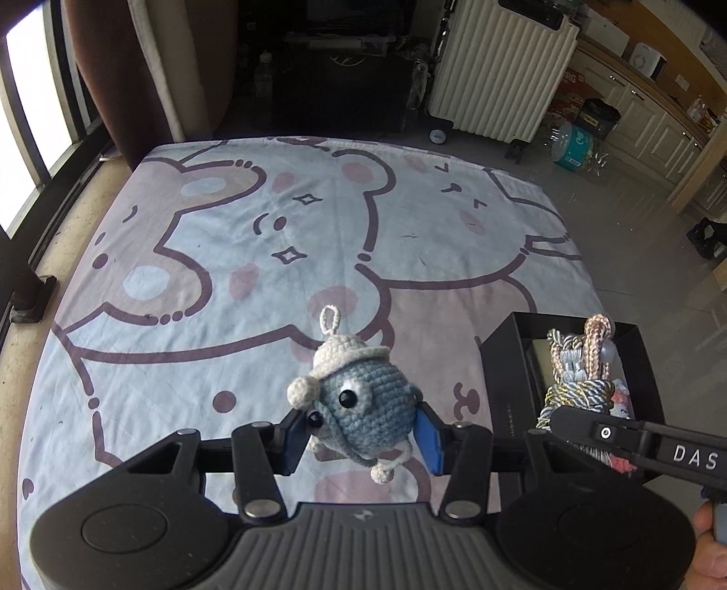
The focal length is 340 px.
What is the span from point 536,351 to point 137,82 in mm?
625

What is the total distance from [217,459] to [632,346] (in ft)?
1.379

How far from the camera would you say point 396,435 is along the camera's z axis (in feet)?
0.438

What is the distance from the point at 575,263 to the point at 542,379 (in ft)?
0.837

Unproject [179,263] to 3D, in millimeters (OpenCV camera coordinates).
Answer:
(-203, -76, 331)

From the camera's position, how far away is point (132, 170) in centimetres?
45.2

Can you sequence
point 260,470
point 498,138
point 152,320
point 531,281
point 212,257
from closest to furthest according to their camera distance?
point 260,470, point 152,320, point 212,257, point 531,281, point 498,138

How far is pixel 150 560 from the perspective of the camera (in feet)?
0.130

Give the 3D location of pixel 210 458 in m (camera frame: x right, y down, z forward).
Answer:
(-0.045, 0.037, 0.088)

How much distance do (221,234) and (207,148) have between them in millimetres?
205

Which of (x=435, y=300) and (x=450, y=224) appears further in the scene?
(x=450, y=224)

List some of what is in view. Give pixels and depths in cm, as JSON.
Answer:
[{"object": "blue-grey crocheted toy", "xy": [364, 395], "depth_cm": 13.1}, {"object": "tassel", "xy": [577, 390], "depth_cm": 16.4}, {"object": "printed cloth", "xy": [236, 282], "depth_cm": 32.4}, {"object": "white radiator", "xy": [500, 68], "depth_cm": 64.0}, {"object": "box", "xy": [505, 372], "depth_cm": 27.7}]

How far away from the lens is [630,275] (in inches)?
29.30

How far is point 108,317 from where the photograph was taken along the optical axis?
29.0 centimetres

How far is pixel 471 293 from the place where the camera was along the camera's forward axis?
1.194 feet

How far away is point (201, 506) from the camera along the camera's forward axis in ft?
0.187

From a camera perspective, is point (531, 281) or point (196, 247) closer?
point (196, 247)

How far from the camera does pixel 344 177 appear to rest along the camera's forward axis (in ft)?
1.430
